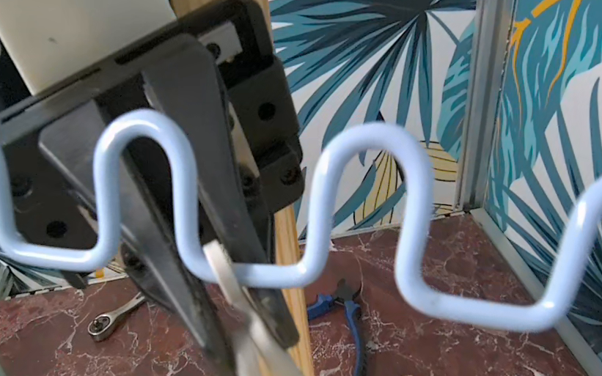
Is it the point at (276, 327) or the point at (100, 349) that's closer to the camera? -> The point at (276, 327).
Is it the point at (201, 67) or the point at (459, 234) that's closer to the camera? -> The point at (201, 67).
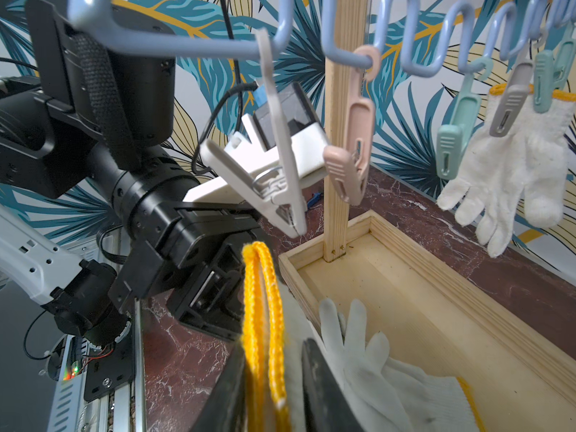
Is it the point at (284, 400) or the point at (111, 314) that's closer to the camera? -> The point at (284, 400).
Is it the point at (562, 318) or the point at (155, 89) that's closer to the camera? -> The point at (155, 89).
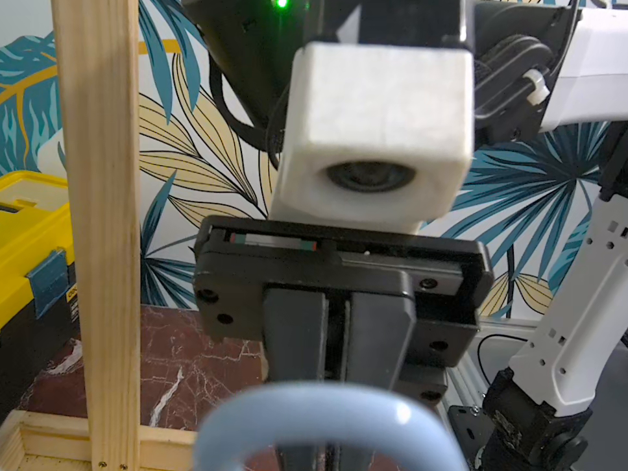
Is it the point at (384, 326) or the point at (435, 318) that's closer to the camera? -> The point at (384, 326).
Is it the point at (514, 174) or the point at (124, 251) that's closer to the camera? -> The point at (124, 251).
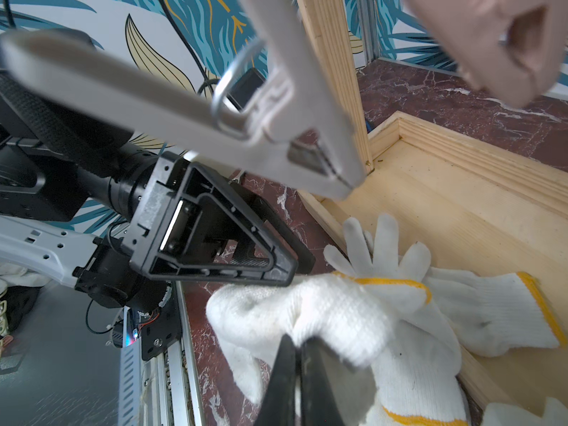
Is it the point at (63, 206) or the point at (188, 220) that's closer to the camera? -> The point at (188, 220).
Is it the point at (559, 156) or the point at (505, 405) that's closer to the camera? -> The point at (505, 405).
